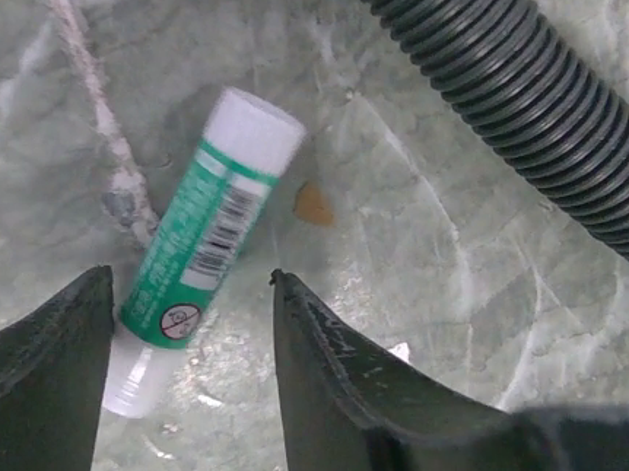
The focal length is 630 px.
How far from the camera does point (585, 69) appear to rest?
0.448 ft

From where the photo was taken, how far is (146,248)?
0.154 meters

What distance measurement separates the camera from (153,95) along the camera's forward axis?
0.464 ft

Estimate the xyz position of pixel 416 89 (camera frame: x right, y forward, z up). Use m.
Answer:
(0.023, 0.149, 0.034)

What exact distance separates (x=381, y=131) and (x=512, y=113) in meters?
0.030

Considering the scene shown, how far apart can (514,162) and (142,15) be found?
88mm

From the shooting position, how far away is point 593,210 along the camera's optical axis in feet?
0.475

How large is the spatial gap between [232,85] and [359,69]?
0.096 ft

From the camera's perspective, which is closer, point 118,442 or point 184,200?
point 184,200

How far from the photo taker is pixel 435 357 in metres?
0.174

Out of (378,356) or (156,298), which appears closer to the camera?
(378,356)

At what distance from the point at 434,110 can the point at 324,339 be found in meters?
0.072

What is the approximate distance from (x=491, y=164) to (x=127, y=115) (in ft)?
0.285

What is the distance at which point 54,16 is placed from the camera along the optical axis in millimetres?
132

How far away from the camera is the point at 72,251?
152 millimetres

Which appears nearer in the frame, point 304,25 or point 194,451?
point 304,25

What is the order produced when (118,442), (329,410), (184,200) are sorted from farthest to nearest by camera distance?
(118,442)
(184,200)
(329,410)

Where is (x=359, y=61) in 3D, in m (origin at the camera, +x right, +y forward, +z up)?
(0.010, 0.145, 0.040)

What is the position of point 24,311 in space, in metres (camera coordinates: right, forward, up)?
(-0.076, 0.156, -0.020)

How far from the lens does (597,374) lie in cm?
18.2

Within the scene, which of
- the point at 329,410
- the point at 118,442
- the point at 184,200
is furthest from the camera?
the point at 118,442

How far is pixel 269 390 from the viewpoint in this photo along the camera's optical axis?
17.3 centimetres
